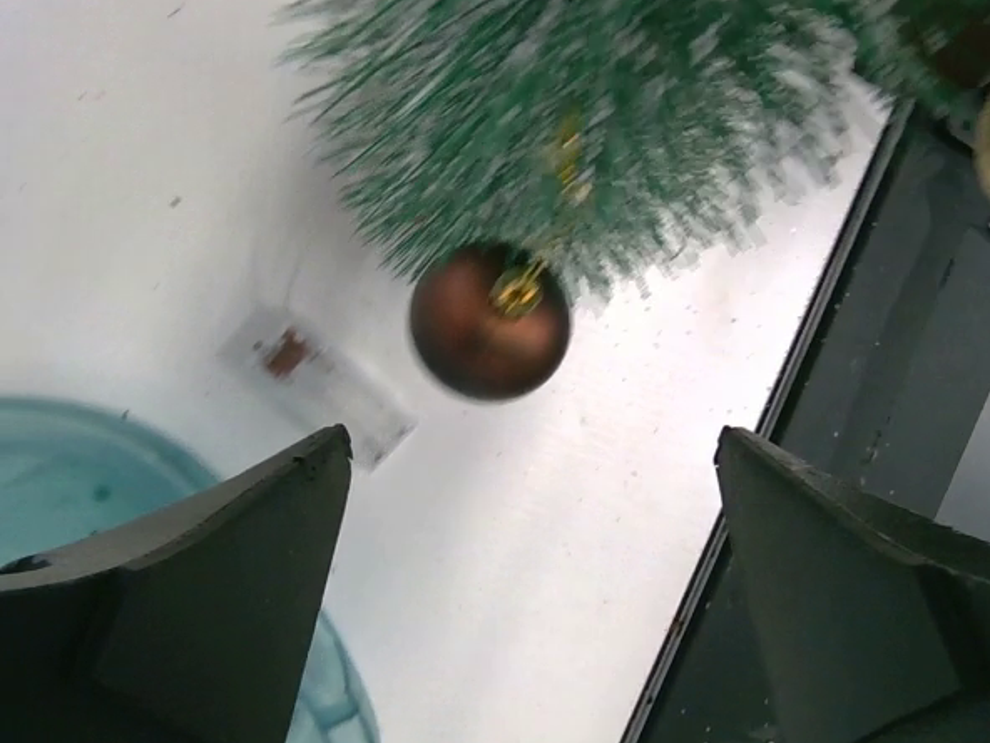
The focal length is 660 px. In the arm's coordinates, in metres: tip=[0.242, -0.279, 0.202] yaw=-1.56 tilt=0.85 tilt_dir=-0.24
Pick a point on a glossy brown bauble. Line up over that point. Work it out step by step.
Glossy brown bauble: at (489, 355)
Where the gripper would land: (436, 374)
Gap right in the image: about -0.004 m
Gap up in the image: about 0.018 m
Image right, in the arm's axes = (cos(yaw), sin(yaw)) = (cos(-1.56), sin(-1.56)) = (0.011, -1.000)
Image up, in the arm's axes = (-sin(yaw), cos(yaw)) = (1.000, 0.011)
Move = gap right * image right + gap up * image up = -0.004 * (0.011, -1.000) + 0.018 * (1.000, 0.011) = (0.018, 0.004) m
Goal = tip + move = (0.242, -0.279) + (0.018, 0.004) = (0.260, -0.275) m
Distance to move = sqrt(0.018^2 + 0.004^2) = 0.018 m
Already lined up (within 0.02 m)? 0.018 < 0.02, so yes
